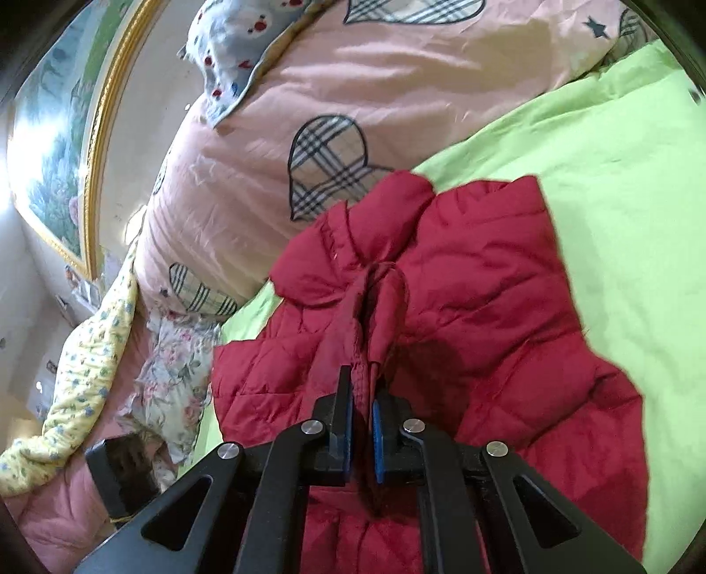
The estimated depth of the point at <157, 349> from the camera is 62.6 cm.
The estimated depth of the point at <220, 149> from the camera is 34.4 cm.
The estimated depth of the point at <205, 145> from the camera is 34.1 cm.
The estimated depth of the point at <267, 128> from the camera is 32.6 cm.
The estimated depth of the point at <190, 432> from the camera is 58.1 cm.
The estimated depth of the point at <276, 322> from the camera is 41.9 cm.
